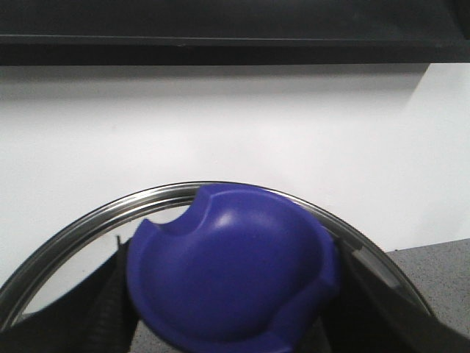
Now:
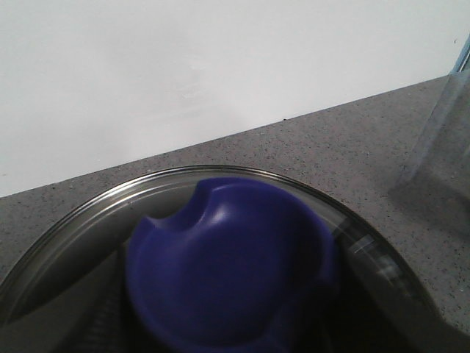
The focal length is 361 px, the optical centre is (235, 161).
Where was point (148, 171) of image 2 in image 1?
hidden
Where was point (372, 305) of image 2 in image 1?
on the gripper
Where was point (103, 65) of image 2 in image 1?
hidden
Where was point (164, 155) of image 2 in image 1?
hidden
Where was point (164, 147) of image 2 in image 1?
hidden
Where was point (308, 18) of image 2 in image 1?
[421, 172]
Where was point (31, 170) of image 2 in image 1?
hidden
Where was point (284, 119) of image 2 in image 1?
[396, 250]
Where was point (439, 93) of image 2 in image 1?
out of view
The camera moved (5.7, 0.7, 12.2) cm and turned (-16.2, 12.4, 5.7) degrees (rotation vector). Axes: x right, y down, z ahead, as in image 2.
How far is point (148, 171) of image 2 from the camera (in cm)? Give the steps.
Match in image 1: hidden, so can't triangulate
Depth ≈ 39.9 cm
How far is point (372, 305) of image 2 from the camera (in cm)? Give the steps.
Match in image 1: it moves with the camera, so can't triangulate
Depth ≈ 7.8 cm
